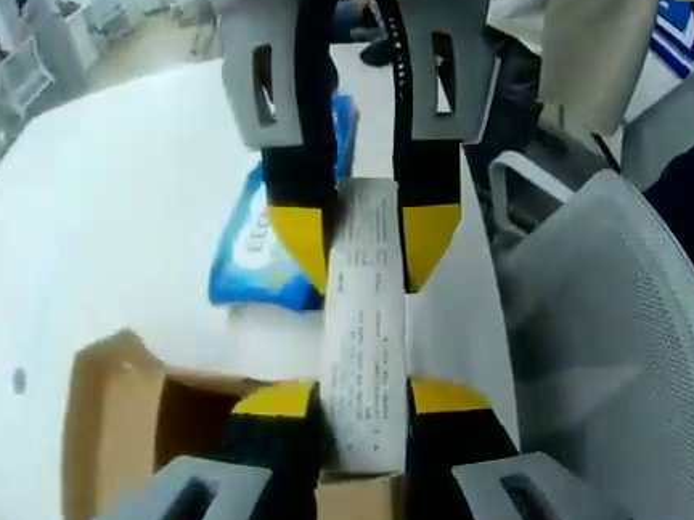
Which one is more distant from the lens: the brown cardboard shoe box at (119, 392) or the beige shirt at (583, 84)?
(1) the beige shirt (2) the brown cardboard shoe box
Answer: 1
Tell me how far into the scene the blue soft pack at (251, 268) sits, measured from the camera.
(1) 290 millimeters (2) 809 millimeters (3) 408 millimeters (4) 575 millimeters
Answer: 1
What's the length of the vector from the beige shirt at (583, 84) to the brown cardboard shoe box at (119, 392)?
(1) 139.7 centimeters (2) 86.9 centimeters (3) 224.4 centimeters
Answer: 2
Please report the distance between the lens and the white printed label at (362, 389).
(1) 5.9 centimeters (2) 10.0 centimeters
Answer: 2
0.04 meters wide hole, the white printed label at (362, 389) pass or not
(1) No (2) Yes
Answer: 2
